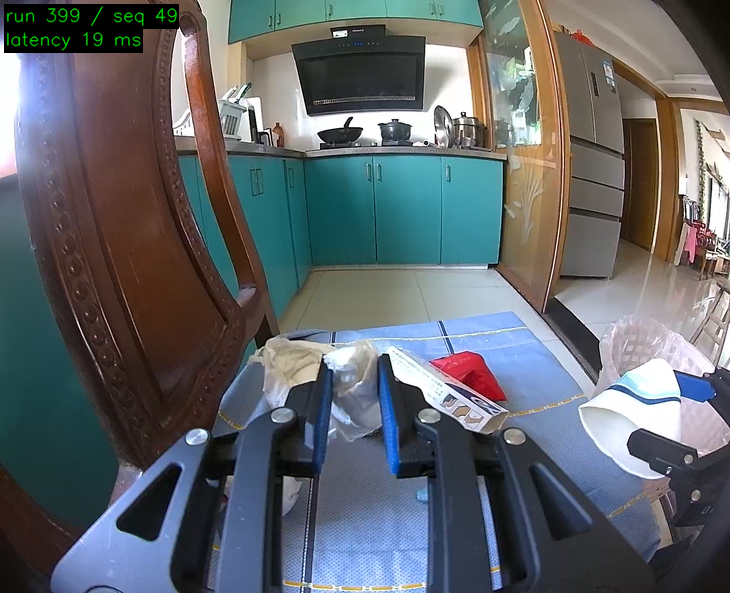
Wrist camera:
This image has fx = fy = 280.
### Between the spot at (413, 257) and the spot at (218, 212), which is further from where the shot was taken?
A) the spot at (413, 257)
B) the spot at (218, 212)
A)

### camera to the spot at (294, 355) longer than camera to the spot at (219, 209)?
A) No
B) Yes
A)

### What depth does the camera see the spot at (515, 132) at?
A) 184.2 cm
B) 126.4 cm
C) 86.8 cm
B)

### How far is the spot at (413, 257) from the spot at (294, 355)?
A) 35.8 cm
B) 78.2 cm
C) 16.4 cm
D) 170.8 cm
D)

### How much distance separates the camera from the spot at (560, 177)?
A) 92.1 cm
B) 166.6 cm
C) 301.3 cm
A)

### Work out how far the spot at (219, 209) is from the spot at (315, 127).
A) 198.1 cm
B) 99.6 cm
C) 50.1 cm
A)

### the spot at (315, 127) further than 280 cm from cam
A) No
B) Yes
A)

